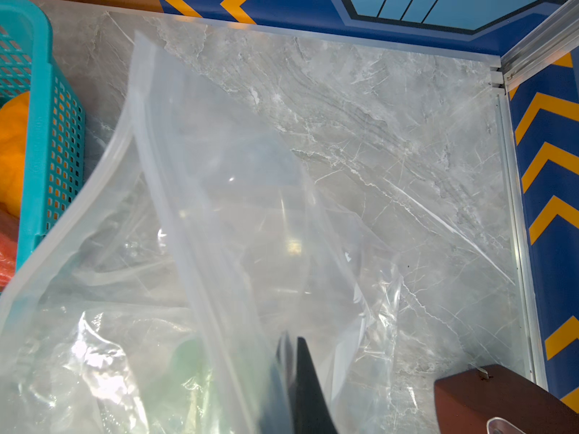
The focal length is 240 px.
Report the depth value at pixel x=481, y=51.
41.5 cm
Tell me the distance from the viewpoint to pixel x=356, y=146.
34.7 cm
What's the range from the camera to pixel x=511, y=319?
33.5 cm
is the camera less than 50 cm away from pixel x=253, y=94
Yes
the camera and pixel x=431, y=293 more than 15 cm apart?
Yes
